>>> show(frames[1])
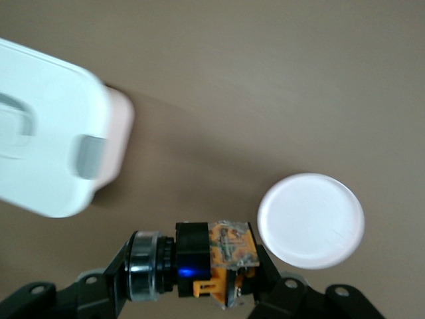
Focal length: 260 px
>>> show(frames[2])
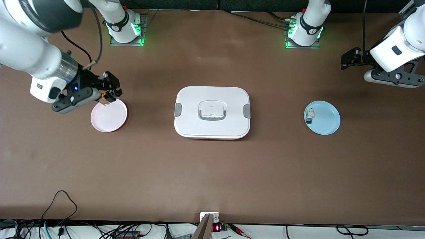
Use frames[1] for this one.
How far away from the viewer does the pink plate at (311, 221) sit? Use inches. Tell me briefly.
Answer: That's 19.4 in.
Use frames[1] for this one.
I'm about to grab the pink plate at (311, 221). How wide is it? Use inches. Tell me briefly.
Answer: 7.6 in, roughly.
